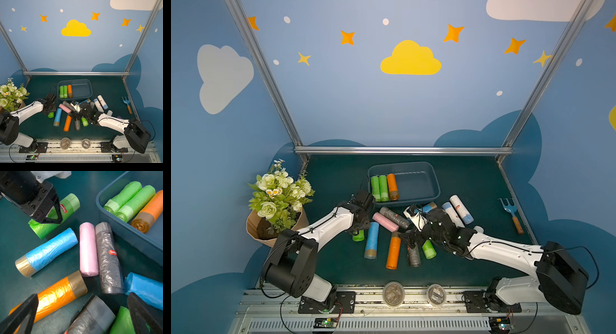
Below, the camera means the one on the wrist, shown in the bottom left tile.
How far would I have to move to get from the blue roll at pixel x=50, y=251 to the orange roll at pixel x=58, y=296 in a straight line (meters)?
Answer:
approx. 0.099 meters
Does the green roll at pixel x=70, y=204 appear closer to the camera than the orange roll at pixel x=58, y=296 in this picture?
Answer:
no
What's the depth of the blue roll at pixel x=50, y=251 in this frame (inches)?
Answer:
approx. 8.7 inches
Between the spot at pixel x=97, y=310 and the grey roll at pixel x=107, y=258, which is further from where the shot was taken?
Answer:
the grey roll at pixel x=107, y=258
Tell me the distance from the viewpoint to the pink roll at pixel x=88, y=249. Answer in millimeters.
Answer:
approx. 216 millimeters
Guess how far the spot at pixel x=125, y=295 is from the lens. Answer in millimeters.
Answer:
approx. 201 millimeters
